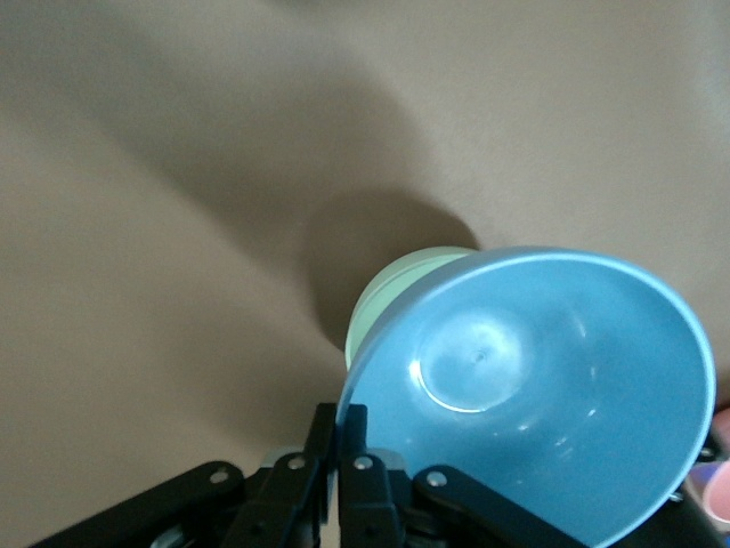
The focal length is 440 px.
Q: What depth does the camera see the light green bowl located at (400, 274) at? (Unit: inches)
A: about 11.2 inches
